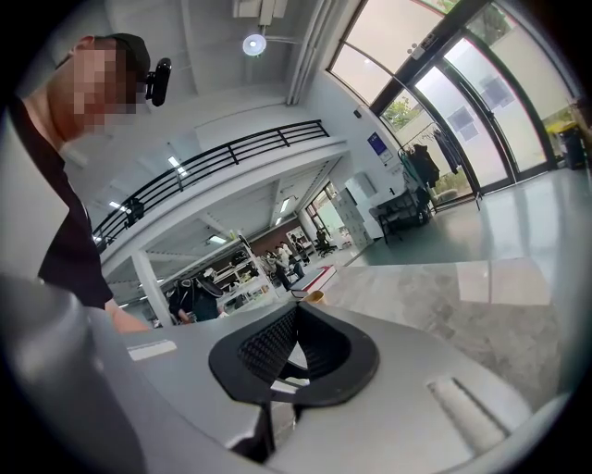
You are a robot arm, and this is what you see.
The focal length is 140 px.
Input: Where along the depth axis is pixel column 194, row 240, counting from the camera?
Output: about 3.73 m
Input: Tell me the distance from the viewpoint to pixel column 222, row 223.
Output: about 4.01 m
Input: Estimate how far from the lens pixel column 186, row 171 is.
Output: about 2.45 m
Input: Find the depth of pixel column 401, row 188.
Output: about 2.56 m
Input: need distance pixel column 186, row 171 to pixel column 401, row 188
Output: about 4.72 m
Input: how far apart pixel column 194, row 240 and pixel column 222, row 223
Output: about 1.02 m
